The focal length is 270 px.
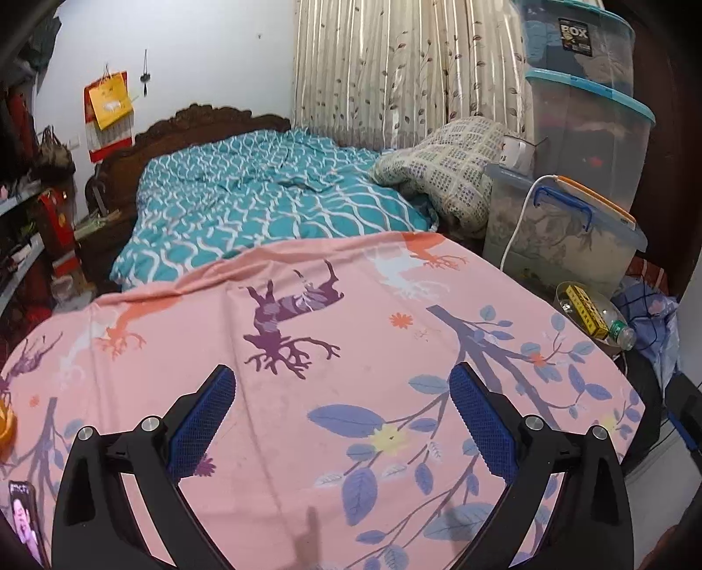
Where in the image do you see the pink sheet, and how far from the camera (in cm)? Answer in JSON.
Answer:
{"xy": [334, 395], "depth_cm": 26.3}

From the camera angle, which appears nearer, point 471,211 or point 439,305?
point 439,305

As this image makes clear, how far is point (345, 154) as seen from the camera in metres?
1.543

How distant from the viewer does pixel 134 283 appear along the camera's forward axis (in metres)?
0.469

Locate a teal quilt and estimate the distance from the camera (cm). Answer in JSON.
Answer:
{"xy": [263, 197], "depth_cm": 93.6}

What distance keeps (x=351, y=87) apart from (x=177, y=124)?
132.9 cm

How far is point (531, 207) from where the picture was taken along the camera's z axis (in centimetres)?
50.8

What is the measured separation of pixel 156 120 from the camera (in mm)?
1343

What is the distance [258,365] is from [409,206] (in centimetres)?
66.8

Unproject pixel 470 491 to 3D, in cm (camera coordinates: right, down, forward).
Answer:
(11.0, 17.2, 16.8)

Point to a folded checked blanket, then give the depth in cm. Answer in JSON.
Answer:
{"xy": [442, 176], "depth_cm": 65.9}

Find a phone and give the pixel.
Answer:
[24, 518]

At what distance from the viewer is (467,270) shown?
0.491m

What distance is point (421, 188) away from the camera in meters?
0.719

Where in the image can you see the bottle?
(618, 331)

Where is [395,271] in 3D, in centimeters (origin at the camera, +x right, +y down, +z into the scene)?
(9.4, -4.2, 48.7)

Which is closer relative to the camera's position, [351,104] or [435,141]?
[435,141]

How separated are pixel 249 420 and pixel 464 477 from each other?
0.689 ft

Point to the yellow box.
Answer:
[585, 314]

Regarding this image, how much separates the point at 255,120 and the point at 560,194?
7.428 ft

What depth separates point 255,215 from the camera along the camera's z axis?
0.783 metres

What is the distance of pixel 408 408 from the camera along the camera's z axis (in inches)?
9.75

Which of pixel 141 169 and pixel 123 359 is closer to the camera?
pixel 123 359
